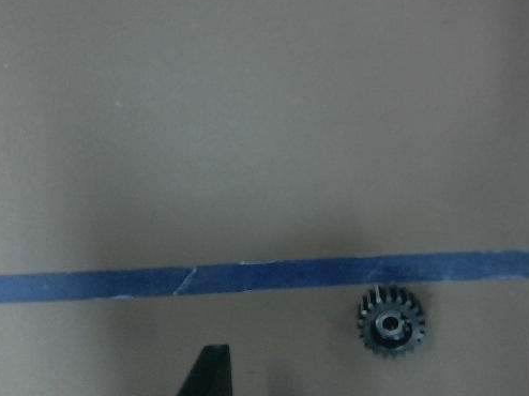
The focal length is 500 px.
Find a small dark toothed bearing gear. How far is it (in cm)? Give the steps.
Pixel: (391, 313)
Edge pixels: (391, 287), (391, 355)
Apparent span = 355 − 287 = 68 px
Physical span ≈ 2.2 cm
Depth = focal length × physical span / apparent span = 500 × 2.2 / 68 = 16.2 cm
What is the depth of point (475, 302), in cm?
16.6
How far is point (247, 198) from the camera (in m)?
0.161
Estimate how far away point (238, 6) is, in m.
0.150
